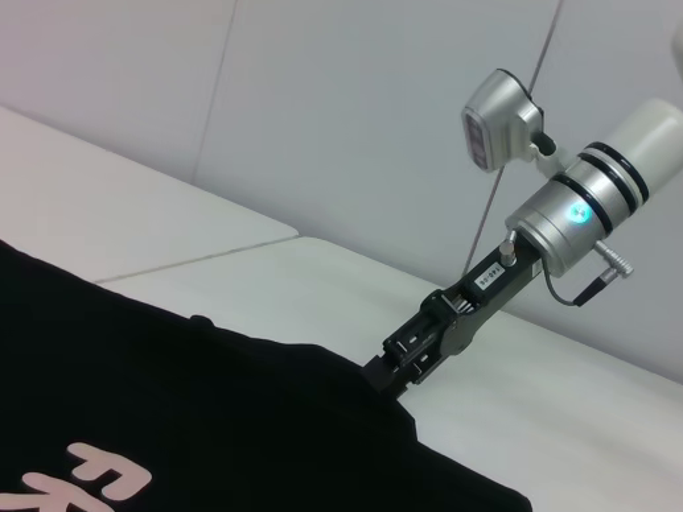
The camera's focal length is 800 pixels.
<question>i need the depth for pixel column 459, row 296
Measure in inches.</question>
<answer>Roughly 21.3 inches.</answer>
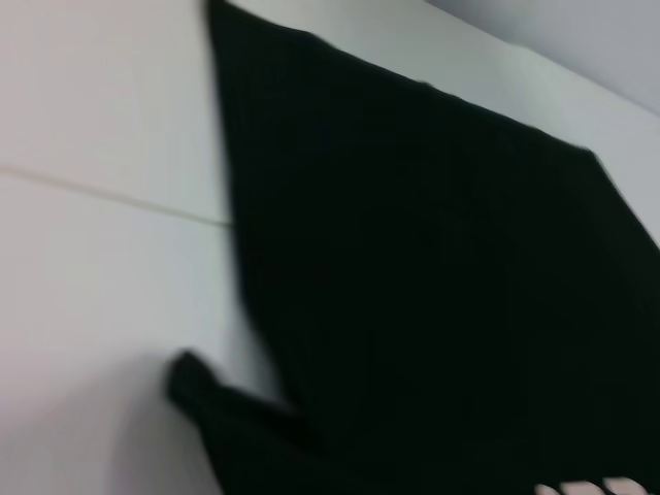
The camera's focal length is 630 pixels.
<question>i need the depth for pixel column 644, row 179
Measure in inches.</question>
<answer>Roughly 31.8 inches.</answer>
